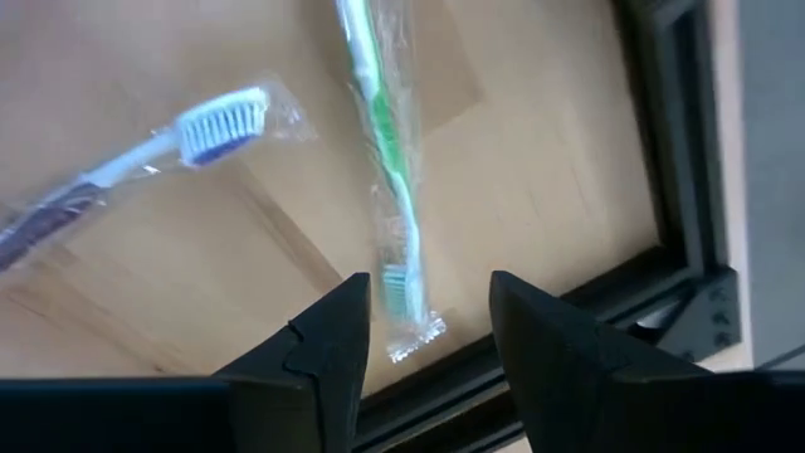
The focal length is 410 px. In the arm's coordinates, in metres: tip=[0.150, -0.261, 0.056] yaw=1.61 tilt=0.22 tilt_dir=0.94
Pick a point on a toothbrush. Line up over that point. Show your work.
Toothbrush: pixel (222, 123)
Spot straight below the gripper: (402, 201)
Offset right in the image: about -0.058 m
Offset up in the image: about 0.034 m
Image right, in the arm's axes = (cos(yaw), sin(yaw)) = (cos(1.61), sin(1.61)) = (-0.039, 0.999)
Image up, in the arm's axes = (-sin(yaw), cos(yaw)) = (-0.999, -0.039)
Move = offset right * image right + offset up * image up = -0.058 * (-0.039, 0.999) + 0.034 * (-0.999, -0.039) = (-0.032, -0.059) m
Goal = tip + move = (0.150, -0.261) + (-0.032, -0.059) = (0.118, -0.320) m
Length of the move = sqrt((-0.032)^2 + (-0.059)^2) = 0.067 m
Lined up before the move (within 0.02 m)? 0.067 >= 0.02, so no
